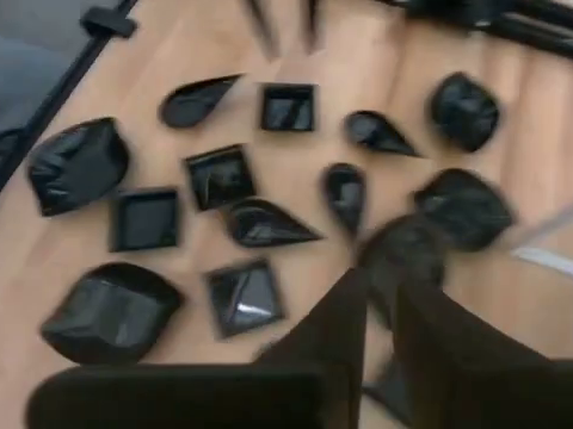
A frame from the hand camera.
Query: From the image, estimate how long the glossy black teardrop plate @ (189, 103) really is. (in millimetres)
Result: 88 mm
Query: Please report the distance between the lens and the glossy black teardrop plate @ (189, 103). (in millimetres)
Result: 407 mm
